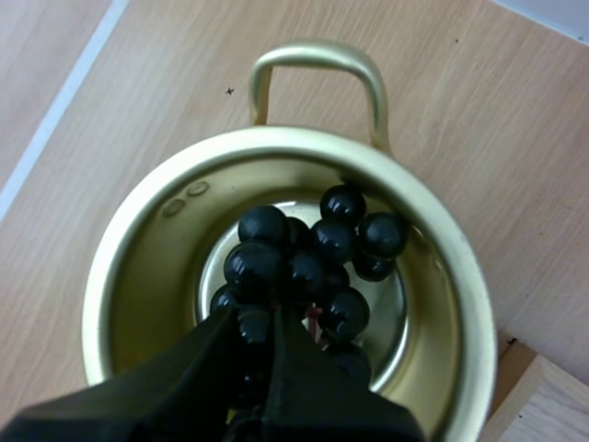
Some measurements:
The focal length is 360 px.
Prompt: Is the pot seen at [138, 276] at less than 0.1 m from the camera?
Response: no

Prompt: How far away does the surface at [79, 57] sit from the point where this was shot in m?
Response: Its depth is about 0.248 m.

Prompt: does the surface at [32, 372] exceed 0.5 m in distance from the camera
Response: no

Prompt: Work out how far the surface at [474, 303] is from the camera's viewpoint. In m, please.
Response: The depth is 0.123 m.

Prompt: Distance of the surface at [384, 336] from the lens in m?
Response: That's 0.189 m.

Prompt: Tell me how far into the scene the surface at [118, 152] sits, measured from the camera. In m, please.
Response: Estimated at 0.238 m.

